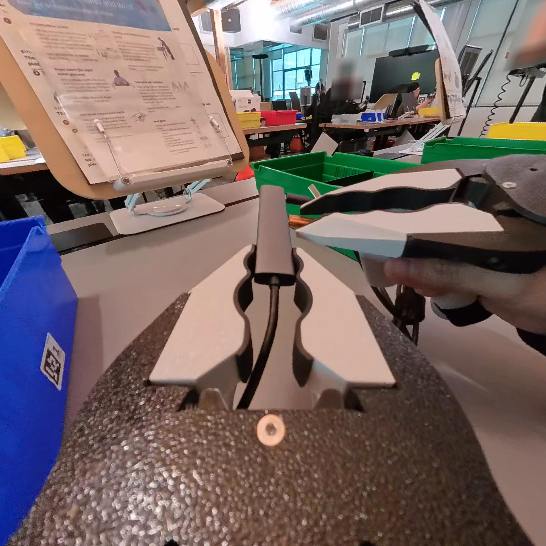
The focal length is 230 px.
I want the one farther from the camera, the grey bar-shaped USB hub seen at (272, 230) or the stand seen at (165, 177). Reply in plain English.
I'd go with the stand.
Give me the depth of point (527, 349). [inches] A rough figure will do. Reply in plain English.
I'd estimate 8 in.
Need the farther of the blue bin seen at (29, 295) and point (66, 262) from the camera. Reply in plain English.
Point (66, 262) is deeper.
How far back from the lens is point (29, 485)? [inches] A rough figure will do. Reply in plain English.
Roughly 5 in from the viewpoint.
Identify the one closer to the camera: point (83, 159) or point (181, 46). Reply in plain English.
point (83, 159)
